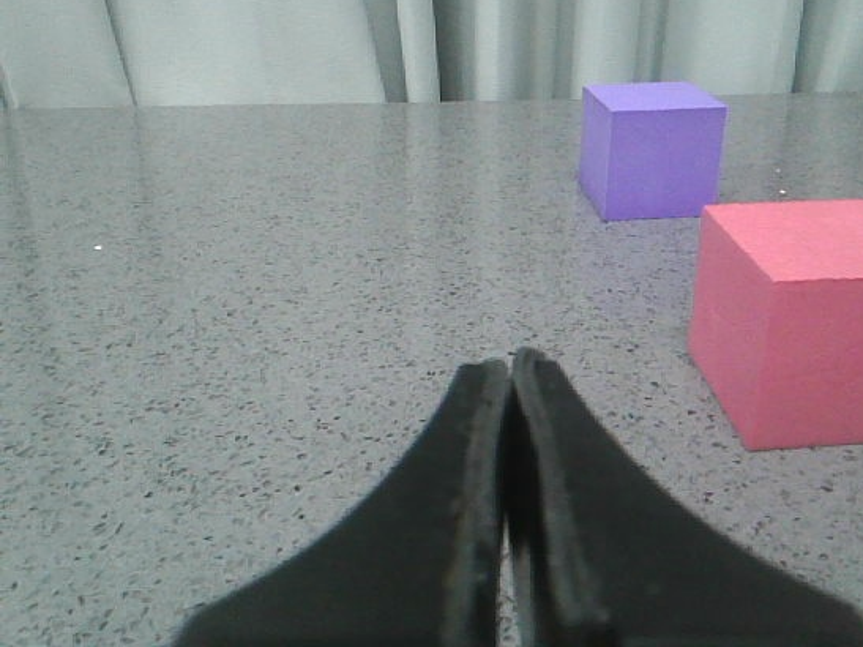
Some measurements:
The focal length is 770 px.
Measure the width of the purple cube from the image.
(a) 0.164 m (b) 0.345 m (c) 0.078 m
(c) 0.078 m
